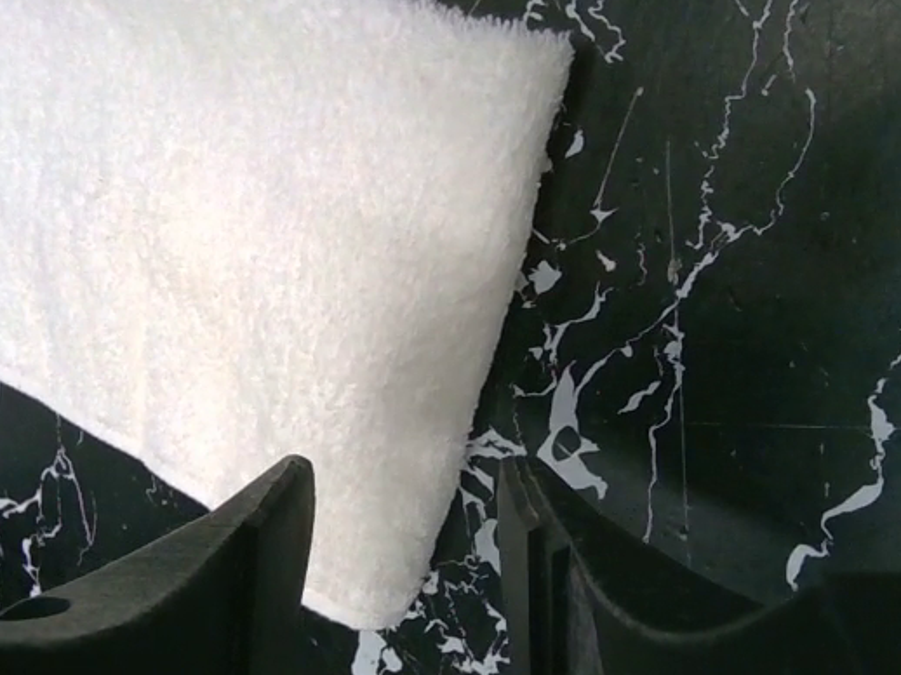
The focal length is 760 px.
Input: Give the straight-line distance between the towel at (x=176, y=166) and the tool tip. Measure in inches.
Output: 4.5 in.
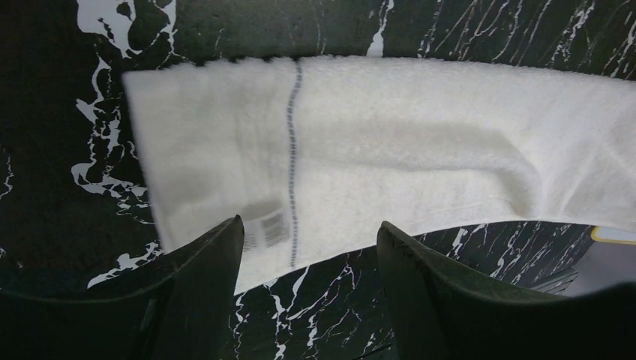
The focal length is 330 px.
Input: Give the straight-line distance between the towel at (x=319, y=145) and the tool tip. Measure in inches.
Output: 2.2 in.
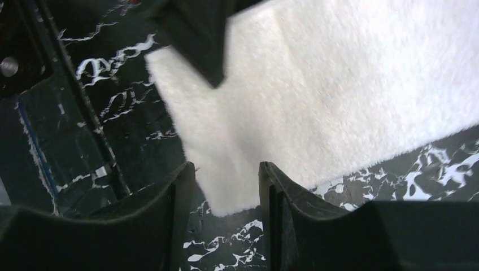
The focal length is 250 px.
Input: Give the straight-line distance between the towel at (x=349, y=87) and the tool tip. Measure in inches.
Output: 4.8 in.
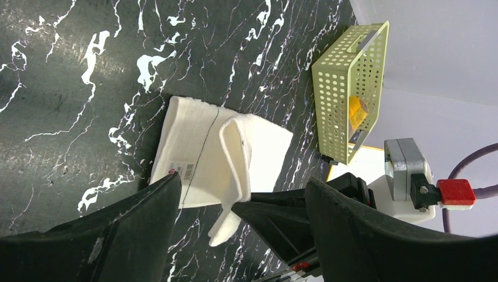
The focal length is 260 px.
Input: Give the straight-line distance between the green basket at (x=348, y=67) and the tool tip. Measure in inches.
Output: 15.8 in.
